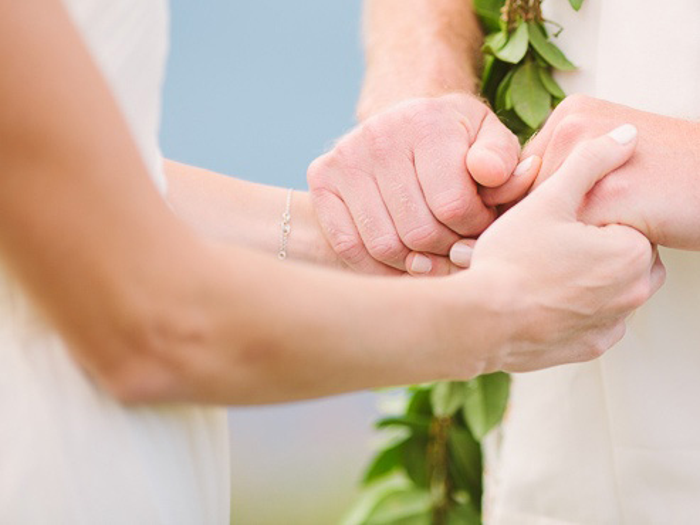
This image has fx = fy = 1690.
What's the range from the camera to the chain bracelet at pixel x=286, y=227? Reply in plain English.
From the viewpoint of this photo, the chain bracelet at pixel x=286, y=227 is 0.991 m away.
